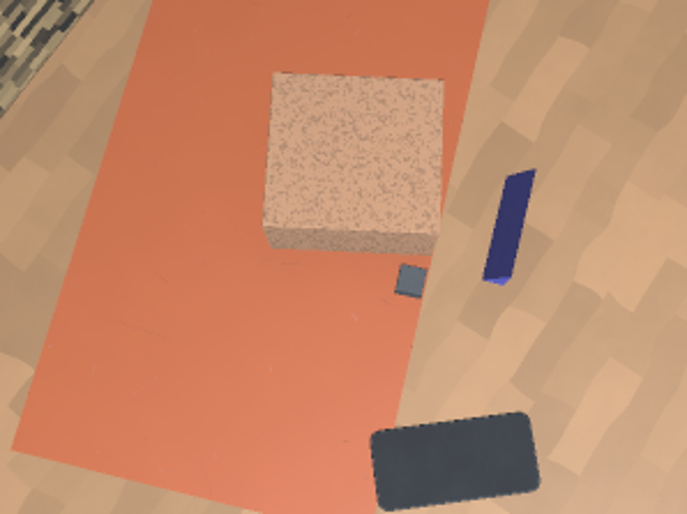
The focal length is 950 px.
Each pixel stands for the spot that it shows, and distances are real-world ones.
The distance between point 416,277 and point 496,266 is 8 cm.
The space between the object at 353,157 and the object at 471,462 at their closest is 15 cm.
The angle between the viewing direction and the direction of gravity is 11°.
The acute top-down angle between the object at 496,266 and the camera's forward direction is 17°.
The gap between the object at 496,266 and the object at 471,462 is 12 cm.
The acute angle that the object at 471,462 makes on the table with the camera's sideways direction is 7°.
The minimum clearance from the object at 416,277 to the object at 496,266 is 5 cm.
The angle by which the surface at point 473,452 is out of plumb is 90°.
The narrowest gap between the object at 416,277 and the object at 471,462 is 11 cm.
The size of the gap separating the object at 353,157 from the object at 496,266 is 5 cm.
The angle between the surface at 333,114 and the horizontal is 0°.
